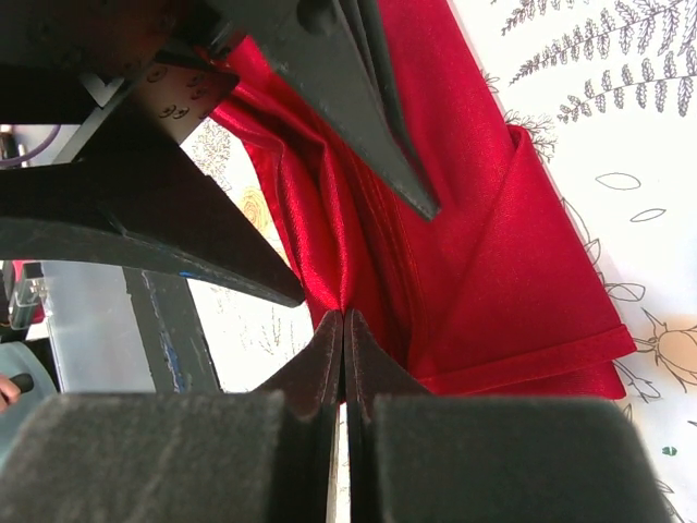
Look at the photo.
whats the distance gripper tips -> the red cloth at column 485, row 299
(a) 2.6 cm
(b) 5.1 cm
b
